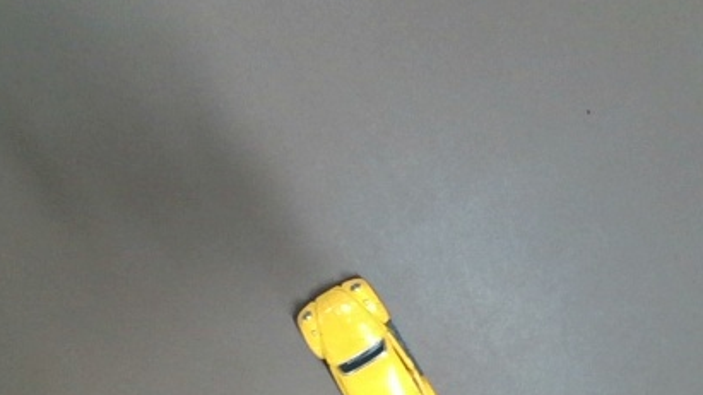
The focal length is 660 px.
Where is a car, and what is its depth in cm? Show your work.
Position in the image: (348, 330)
Opposite edges: (340, 390), (406, 350)
Span in the image = sqrt((406 - 340)**2 + (390 - 350)**2) = 77 px
Real span ~ 4.2 cm
Distance from the camera = focal length * real span / span in the image = 660 * 4.2 / 77 = 36.0 cm
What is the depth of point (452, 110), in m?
0.37
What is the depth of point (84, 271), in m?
0.37
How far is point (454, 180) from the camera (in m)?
0.37
